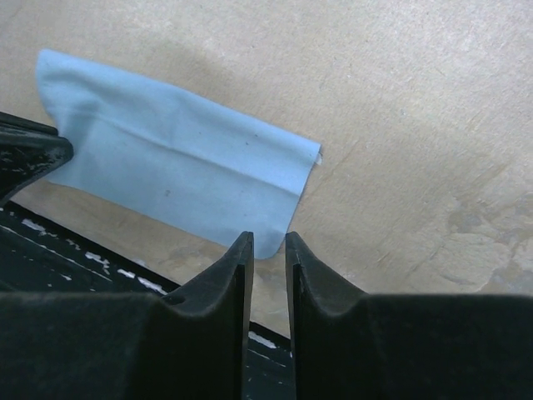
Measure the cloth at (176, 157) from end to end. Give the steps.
Real size ≈ 13.6 cm
Endpoints: (45, 109), (297, 202)
Apparent size = √((297 − 45)² + (202 − 109)²) = 269 px
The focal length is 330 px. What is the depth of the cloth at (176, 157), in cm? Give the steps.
Depth = focal length × real size ÷ apparent size = 330 × 13.6 ÷ 269 = 16.7 cm
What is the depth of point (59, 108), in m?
0.16
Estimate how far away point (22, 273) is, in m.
0.18
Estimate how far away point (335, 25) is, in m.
0.15
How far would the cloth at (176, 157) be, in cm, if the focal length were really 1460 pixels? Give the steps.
Depth = focal length × real size ÷ apparent size = 1460 × 13.6 ÷ 269 = 73.8 cm
